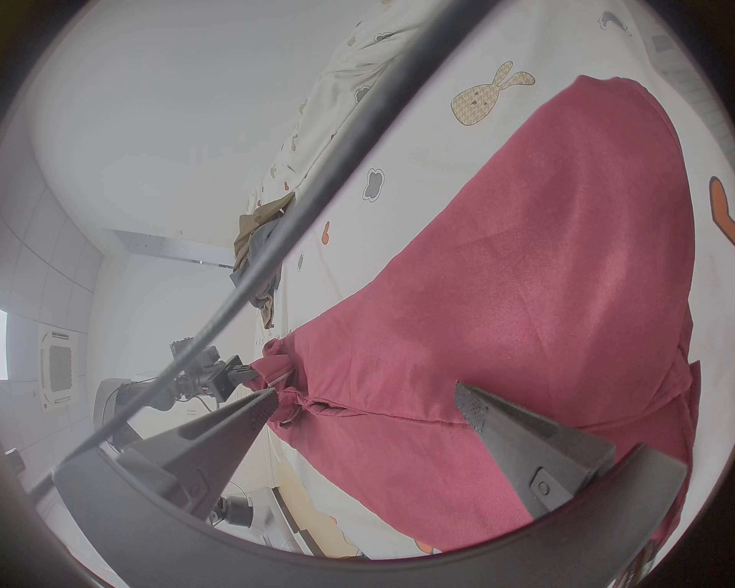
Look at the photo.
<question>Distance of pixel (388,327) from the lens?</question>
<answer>4.8 inches.</answer>
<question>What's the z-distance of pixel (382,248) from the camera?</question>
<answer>8.1 inches.</answer>
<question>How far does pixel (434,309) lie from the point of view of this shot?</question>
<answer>3.8 inches.</answer>
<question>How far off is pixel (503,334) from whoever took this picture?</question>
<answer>2.6 inches.</answer>
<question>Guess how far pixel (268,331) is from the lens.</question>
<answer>27.9 inches.</answer>
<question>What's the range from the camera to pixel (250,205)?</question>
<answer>46.8 inches.</answer>
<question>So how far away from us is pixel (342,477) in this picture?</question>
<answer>7.1 inches.</answer>
